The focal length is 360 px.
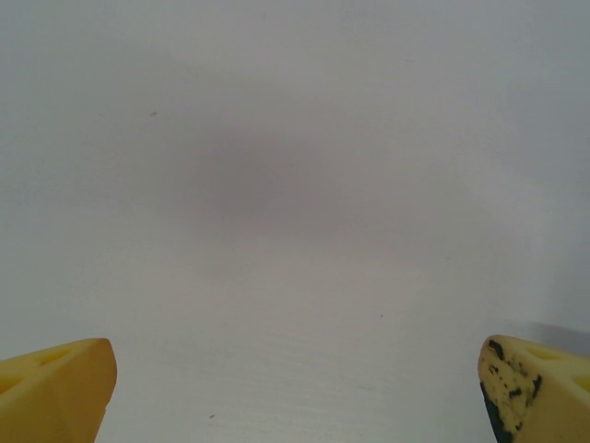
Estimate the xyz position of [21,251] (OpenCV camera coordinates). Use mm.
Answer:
(-147, 16, 195)

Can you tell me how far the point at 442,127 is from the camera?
25.6 centimetres

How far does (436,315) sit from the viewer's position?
0.746ft

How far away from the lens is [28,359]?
7.8cm

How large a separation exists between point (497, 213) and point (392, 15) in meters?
0.165

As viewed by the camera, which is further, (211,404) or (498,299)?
(498,299)

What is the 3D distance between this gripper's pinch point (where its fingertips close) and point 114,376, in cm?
5.0

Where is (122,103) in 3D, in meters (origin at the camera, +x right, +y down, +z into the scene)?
(-0.105, -0.072, 0.221)

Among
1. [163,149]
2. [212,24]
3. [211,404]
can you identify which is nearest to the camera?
[211,404]

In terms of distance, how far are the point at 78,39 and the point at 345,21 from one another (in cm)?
17.9

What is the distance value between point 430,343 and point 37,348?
0.730ft

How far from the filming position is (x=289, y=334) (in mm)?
210

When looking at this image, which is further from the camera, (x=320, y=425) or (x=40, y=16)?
(x=40, y=16)

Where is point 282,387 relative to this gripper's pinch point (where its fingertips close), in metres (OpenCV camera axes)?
(-0.007, 0.059, 0.110)

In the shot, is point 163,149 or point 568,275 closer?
point 163,149

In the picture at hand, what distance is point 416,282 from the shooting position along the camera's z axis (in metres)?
0.229

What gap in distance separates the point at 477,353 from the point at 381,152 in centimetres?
14.3

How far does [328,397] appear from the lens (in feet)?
0.677

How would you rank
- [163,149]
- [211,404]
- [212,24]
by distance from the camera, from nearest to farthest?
[211,404]
[163,149]
[212,24]

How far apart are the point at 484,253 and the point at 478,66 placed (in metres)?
0.143

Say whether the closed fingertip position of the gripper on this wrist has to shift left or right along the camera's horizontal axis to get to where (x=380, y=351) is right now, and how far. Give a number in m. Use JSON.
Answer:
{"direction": "right", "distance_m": 0.051}

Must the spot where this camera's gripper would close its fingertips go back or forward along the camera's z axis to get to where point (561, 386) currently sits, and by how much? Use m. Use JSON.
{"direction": "back", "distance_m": 0.028}

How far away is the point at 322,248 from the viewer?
22.4 cm

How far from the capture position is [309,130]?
0.239 m

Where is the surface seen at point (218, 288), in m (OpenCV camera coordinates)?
(-0.043, 0.039, 0.209)

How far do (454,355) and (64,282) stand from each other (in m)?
0.233

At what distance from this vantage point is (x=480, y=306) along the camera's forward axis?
0.234 meters
